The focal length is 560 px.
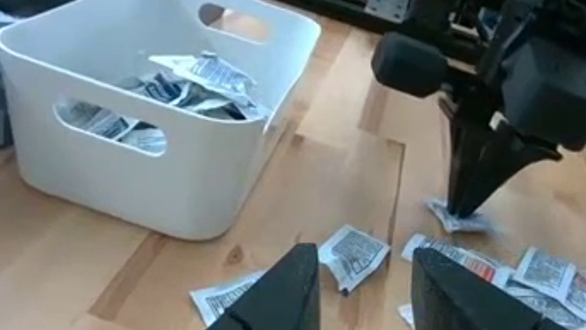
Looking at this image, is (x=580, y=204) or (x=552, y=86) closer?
(x=552, y=86)

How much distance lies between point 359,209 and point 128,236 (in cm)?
14.4

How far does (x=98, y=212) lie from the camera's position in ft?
0.97

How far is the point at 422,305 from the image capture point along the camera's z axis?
0.311ft

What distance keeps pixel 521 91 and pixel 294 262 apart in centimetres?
22.1

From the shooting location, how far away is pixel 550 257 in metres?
0.35

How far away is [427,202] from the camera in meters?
0.38

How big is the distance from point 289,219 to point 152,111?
11.4 centimetres

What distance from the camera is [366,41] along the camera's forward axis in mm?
625

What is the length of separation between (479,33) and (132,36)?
0.45 meters

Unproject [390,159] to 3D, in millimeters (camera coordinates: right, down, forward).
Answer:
(75, -4, 418)

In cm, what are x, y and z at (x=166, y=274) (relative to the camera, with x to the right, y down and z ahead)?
(-6.1, 5.3, 27.2)

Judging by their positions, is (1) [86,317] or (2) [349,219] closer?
(1) [86,317]

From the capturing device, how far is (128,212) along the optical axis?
29.0 cm

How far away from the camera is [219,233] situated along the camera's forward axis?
301 millimetres

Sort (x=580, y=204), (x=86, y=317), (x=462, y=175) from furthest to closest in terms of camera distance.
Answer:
(x=580, y=204)
(x=462, y=175)
(x=86, y=317)

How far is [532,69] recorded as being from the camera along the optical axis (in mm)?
277

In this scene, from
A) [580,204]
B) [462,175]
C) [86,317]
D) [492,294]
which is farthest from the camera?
[580,204]

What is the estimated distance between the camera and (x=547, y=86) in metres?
0.26

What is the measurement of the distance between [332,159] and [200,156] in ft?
0.51

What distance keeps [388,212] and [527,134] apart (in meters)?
0.11

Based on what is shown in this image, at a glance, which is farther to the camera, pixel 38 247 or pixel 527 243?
pixel 527 243

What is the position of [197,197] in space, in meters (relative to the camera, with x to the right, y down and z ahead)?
(-0.047, 0.016, 0.276)
